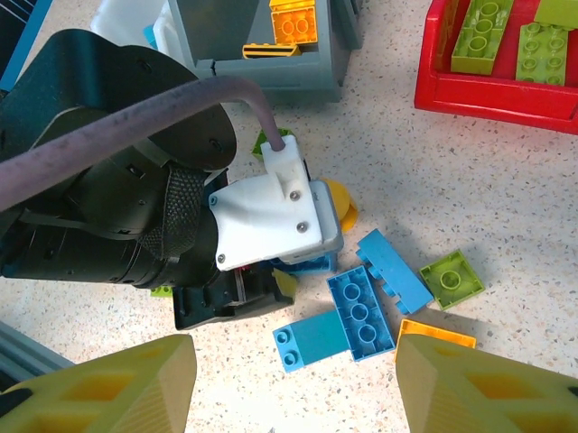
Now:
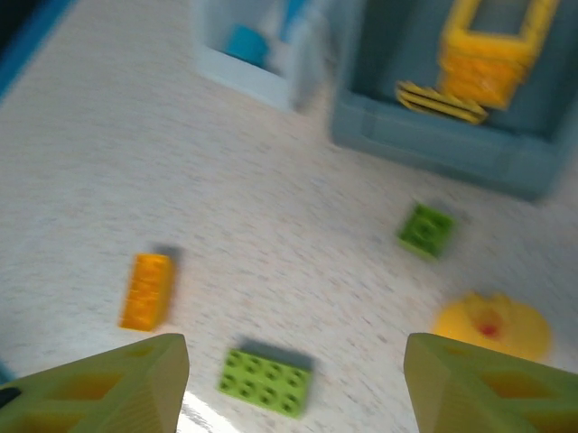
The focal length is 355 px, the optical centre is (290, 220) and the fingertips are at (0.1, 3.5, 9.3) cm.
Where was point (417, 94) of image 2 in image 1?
[251, 48]
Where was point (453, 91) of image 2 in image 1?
[280, 40]
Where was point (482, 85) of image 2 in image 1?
[298, 29]
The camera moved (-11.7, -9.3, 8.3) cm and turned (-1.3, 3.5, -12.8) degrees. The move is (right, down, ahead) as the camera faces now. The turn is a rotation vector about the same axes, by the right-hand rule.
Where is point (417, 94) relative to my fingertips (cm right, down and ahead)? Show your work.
Same point in image 1: (251, 48)
Lens distortion: small
With the camera's turn undone = (251, 48) rotated by (1.3, -3.5, 12.8) degrees = (269, 30)
Shift in x = 269 - 417 = -148 px
Pixels from centre = 269 - 290 = -21 px
Depth = (focal length * move right - pixels from centre * move ahead) / shift = (355 * (-11.7) - (-21) * 8.3) / (-148) = (-4153.5 - (-174.3)) / (-148) = -3979.2 / (-148) = 26.9 cm
Right of the camera = (x - centre x) * depth / focal length = (417 - 290) * 26.9 / 355 = 9.6 cm
Down from the camera = (y - centre y) * depth / focal length = (94 - 220) * 26.9 / 355 = -9.5 cm
Offset = (right, down, depth) - fingertips = (9.6, -9.5, 26.9) - (0.1, 3.5, 9.3) = (9.5, -13.0, 17.6) cm
Between the fingers? no
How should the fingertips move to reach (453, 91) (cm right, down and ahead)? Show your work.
Same point in image 1: (280, 40)
Lens distortion: small
With the camera's turn undone = (280, 40) rotated by (1.3, -3.5, 12.8) degrees = (300, 30)
Shift in x = 300 - 453 = -153 px
Pixels from centre = 300 - 290 = 10 px
Depth = (focal length * move right - pixels from centre * move ahead) / shift = (355 * (-11.7) - 10 * 8.3) / (-153) = (-4153.5 - 83) / (-153) = -4236.5 / (-153) = 27.7 cm
Right of the camera ~ 12.9 cm
Down from the camera ~ -10.1 cm
Offset = (right, down, depth) - fingertips = (12.9, -10.1, 27.7) - (0.1, 3.5, 9.3) = (12.8, -13.6, 18.4) cm
Between the fingers? no
